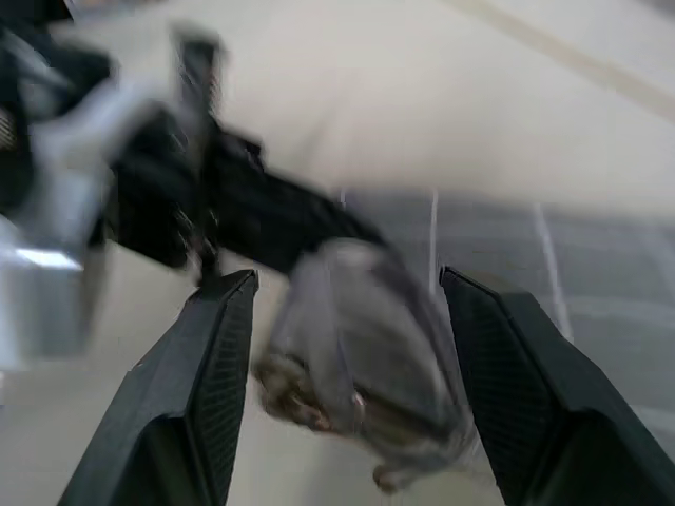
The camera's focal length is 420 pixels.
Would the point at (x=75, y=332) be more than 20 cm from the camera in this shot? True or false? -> False
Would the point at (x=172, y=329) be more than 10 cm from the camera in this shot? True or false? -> False
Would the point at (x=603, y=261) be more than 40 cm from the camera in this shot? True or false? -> False
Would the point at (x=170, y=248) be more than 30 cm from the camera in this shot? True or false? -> False
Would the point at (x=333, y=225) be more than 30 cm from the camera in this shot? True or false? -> False
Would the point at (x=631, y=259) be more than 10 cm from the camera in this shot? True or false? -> True
